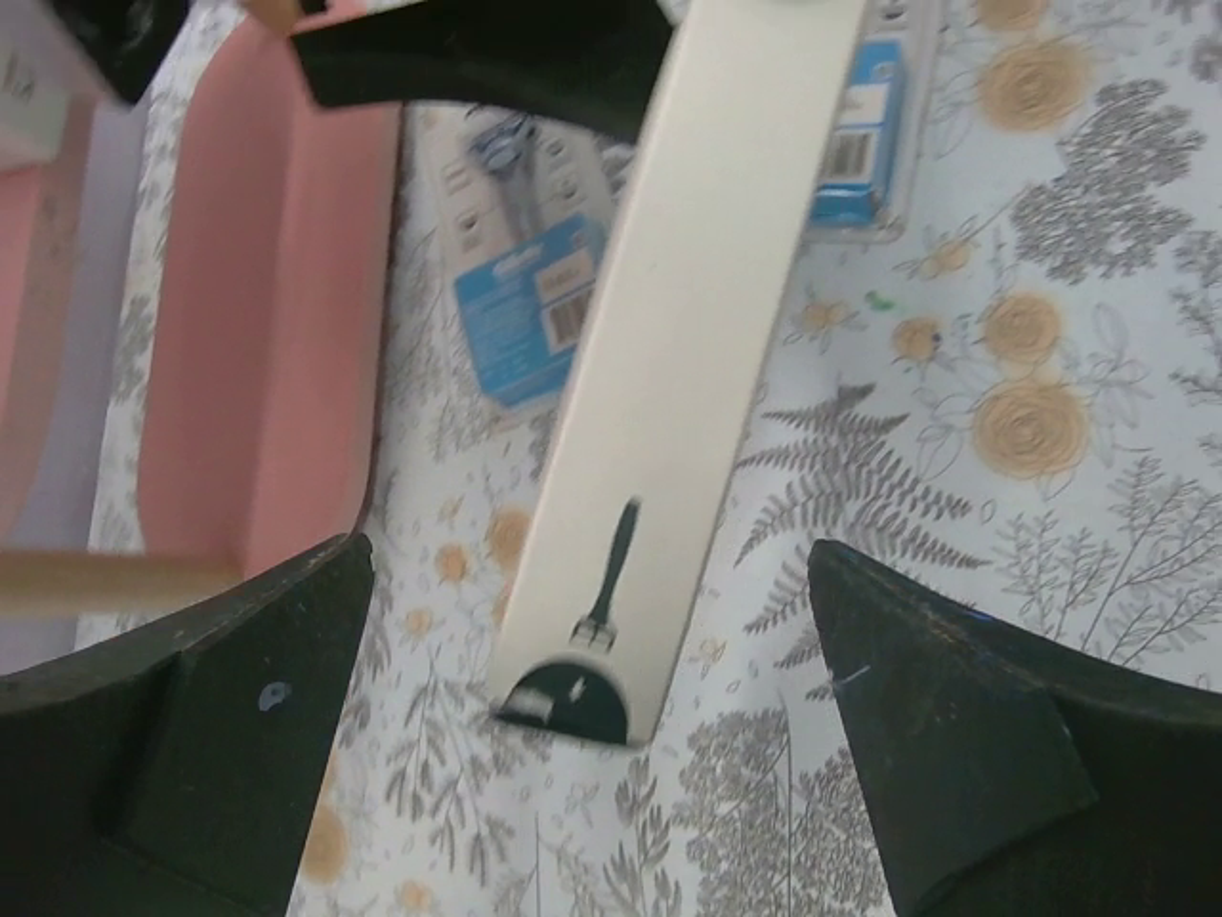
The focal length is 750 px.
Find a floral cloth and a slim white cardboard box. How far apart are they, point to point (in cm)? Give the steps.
Floral cloth: at (990, 409), depth ≈ 30.1 cm
Slim white cardboard box: at (715, 211), depth ≈ 13.9 cm
Difference in the image plane ≈ 14.0 cm
Depth difference = 30.1 - 13.9 = 16.2 cm
Straight-line distance = sqrt(difference in the image plane^2 + depth difference^2) = sqrt(14.0^2 + 16.2^2) = 21.4 cm
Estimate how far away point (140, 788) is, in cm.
7.6
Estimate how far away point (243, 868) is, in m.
0.098
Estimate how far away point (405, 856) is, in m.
0.386
